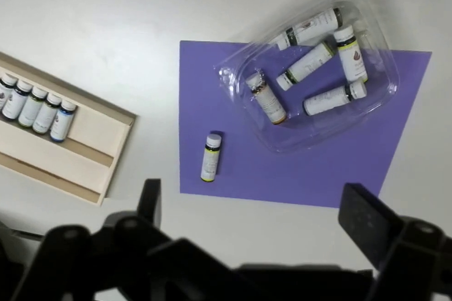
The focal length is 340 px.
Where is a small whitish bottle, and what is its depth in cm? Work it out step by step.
Position in the image: (210, 158)
Edges: (206, 182), (215, 133)
Apparent size = √((215 - 206)² + (182 - 133)²) = 50 px
Real size ≈ 8.3 cm
Distance = focal length · real size / apparent size = 340 · 8.3 / 50 = 56.4 cm
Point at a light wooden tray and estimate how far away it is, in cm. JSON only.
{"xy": [34, 149], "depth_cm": 58.5}
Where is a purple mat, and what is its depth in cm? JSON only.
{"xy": [284, 181], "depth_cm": 55.6}
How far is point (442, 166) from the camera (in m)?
0.511
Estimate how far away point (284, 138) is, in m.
0.517
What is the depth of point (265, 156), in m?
0.537
